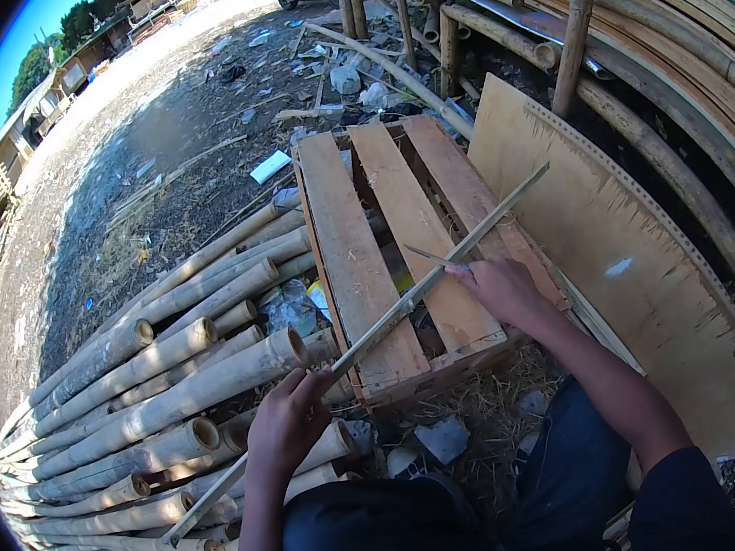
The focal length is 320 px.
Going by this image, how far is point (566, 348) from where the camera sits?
0.32 metres

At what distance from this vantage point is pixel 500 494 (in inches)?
23.28

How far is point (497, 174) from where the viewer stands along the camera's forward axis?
0.87 meters

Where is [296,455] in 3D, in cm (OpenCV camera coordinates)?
(-8.5, 19.2, 29.8)

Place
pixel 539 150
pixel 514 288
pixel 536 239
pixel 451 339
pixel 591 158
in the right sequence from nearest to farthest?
pixel 514 288
pixel 451 339
pixel 591 158
pixel 539 150
pixel 536 239

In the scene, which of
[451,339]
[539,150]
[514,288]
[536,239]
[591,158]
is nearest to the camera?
[514,288]

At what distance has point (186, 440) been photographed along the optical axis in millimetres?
539

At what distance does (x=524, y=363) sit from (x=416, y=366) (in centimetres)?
43.8

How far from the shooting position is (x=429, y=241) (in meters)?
0.51

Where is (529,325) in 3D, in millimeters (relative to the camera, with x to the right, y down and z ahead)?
(200, 63, 353)

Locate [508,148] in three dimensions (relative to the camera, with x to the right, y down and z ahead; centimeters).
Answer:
(38.5, -36.6, 77.7)

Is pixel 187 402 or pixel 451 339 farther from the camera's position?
pixel 187 402

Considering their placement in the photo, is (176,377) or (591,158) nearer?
(591,158)

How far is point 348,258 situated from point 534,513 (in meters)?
0.52

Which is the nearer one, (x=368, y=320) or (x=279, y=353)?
(x=368, y=320)

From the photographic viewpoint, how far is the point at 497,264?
1.285 feet

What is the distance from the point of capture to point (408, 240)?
1.677ft

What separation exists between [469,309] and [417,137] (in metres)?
0.43

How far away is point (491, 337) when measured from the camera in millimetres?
410

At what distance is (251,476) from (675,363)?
819 millimetres

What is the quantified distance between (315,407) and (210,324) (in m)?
0.62

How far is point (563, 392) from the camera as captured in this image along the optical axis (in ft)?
1.22

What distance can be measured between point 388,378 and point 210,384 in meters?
0.42
